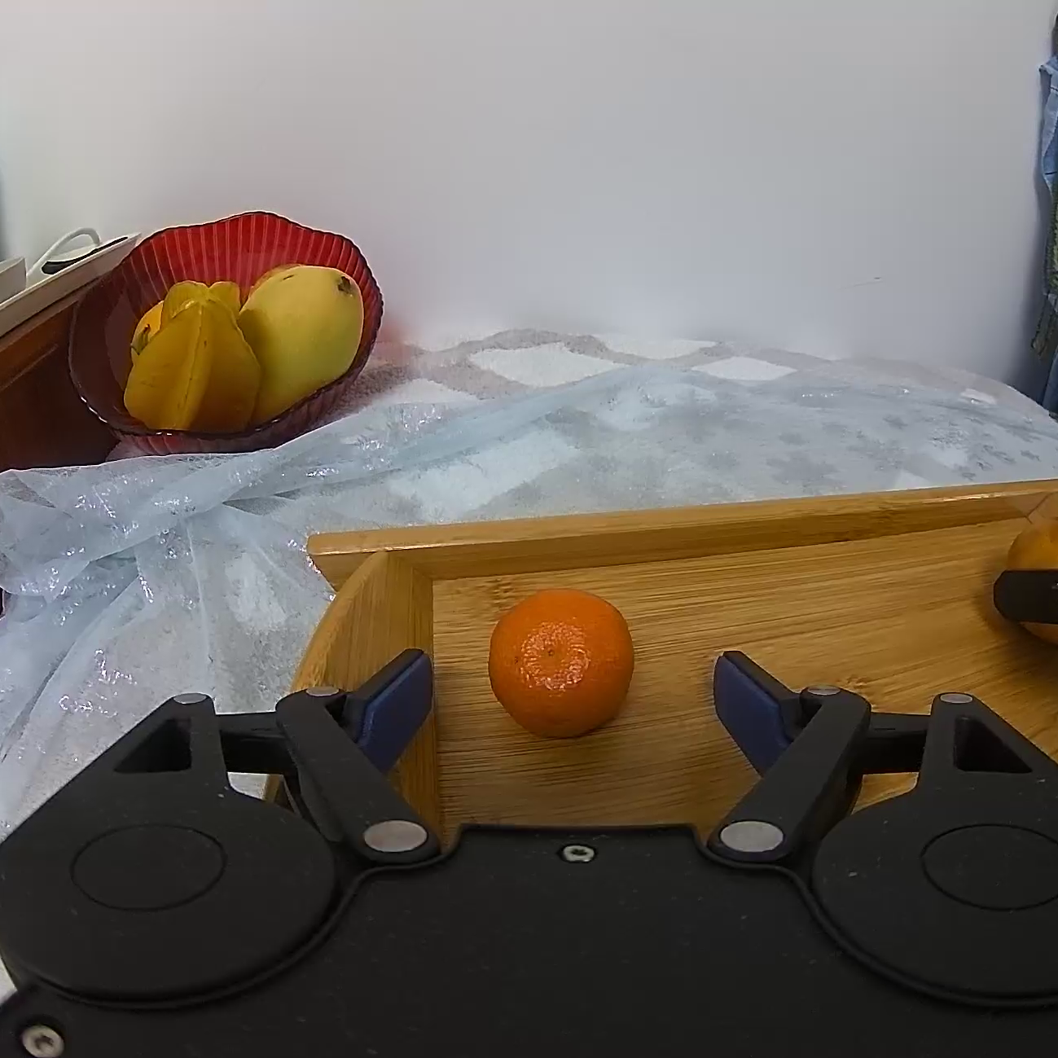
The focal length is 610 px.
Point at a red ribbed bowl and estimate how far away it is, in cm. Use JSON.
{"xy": [238, 248], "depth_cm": 37.3}
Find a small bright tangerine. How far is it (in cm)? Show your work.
Pixel: (559, 652)
Endpoints: (560, 589), (560, 737)
Apparent size = 737 - 589 = 148 px
Physical size ≈ 4.0 cm
Depth = focal length * physical size / apparent size = 610 * 4.0 / 148 = 16.5 cm
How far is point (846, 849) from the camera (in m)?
0.054
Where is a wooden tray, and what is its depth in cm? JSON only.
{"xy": [867, 593], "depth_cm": 21.5}
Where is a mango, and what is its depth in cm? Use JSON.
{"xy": [301, 321], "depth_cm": 29.9}
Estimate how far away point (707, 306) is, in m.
0.530
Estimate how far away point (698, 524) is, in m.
0.222
